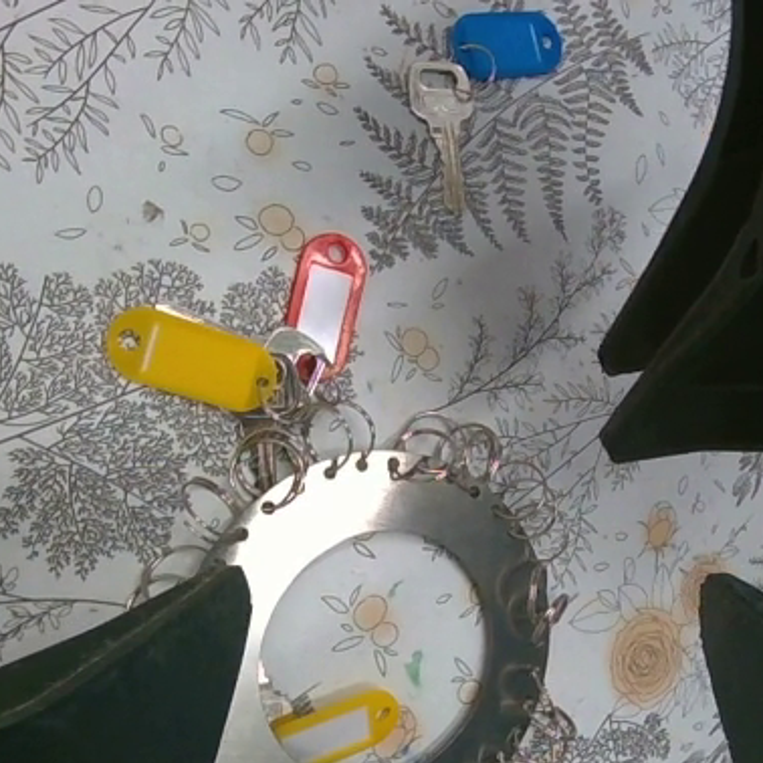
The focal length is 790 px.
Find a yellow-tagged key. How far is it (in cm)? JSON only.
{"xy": [160, 348], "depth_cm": 23.1}
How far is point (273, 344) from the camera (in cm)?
25.0
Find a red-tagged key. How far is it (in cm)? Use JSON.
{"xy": [321, 307], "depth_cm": 25.8}
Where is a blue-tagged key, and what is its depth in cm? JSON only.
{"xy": [515, 41], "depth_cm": 28.6}
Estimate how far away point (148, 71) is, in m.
0.23
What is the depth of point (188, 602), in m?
0.12
